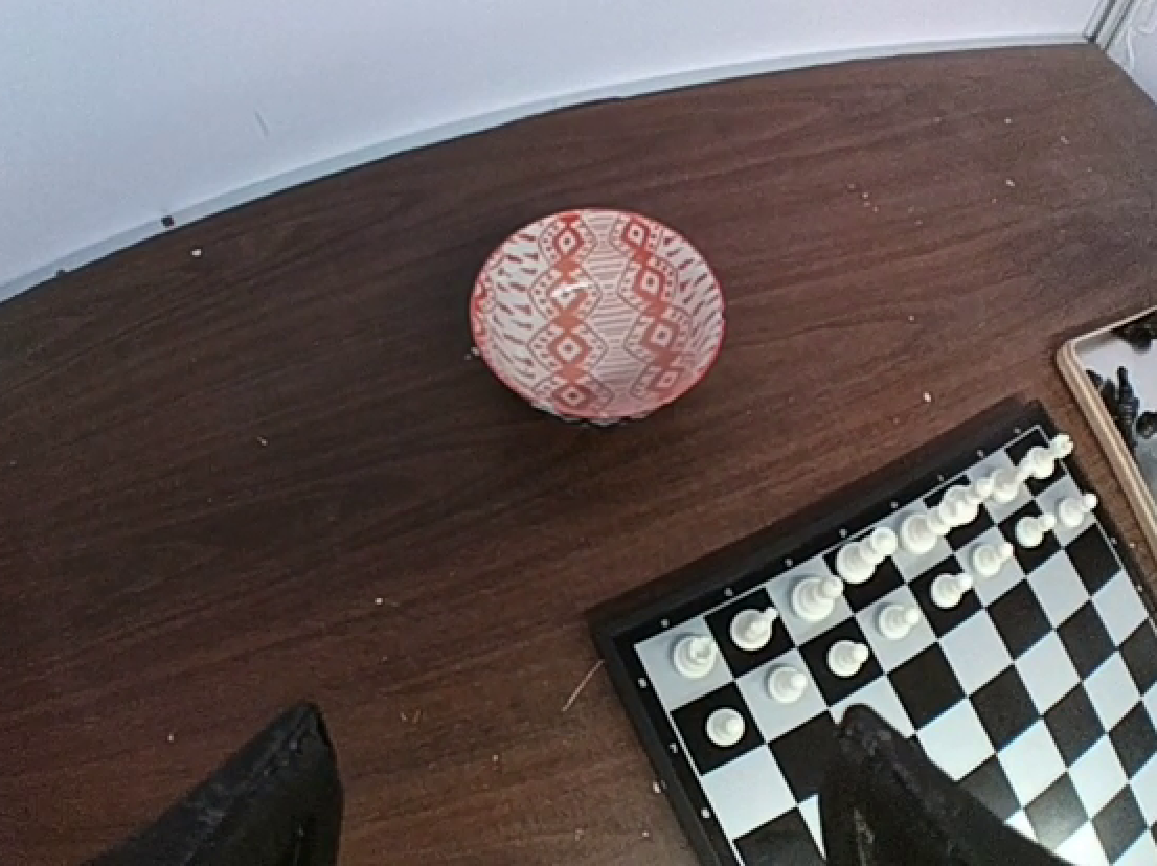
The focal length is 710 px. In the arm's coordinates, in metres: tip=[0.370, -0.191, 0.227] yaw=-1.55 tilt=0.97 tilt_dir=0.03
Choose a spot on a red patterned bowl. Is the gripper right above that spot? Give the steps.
Red patterned bowl: pixel (599, 321)
Spot straight below the gripper: (585, 765)
Offset right in the picture ≈ 0.008 m
Offset up in the picture ≈ 0.221 m
Picture right, in the arm's axes = (cos(yaw), sin(yaw)) = (cos(-1.55), sin(-1.55)) = (0.021, -1.000)
Picture up, in the arm's axes = (-sin(yaw), cos(yaw)) = (1.000, 0.021)
Move = offset right · picture right + offset up · picture up = 0.008 · (0.021, -1.000) + 0.221 · (1.000, 0.021) = (0.221, -0.003) m
Target = tip + move = (0.370, -0.191) + (0.221, -0.003) = (0.591, -0.194) m
Distance to move = √(0.221² + (-0.003)²) = 0.221 m
Lined up (within 0.02 m)? 0.221 ≥ 0.02, so no
